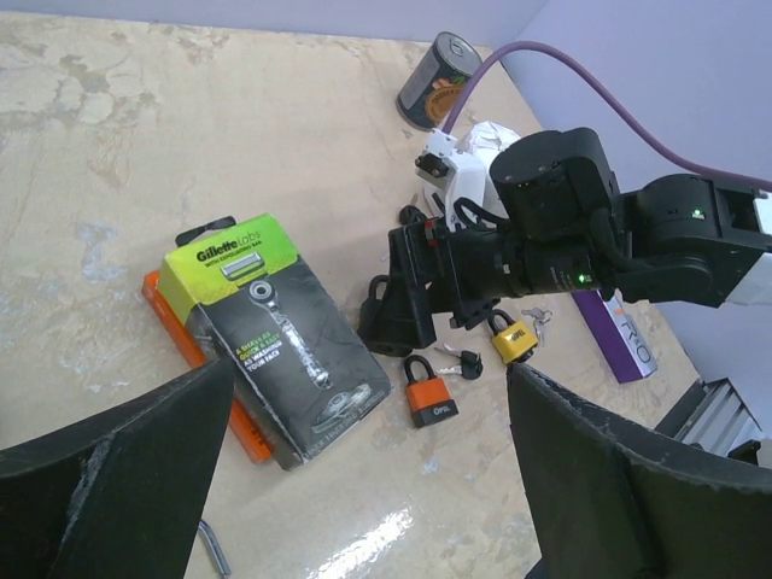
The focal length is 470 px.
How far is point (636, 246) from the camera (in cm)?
31.2
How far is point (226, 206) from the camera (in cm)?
46.7
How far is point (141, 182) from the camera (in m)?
0.43
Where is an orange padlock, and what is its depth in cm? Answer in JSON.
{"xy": [430, 401], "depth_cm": 46.4}
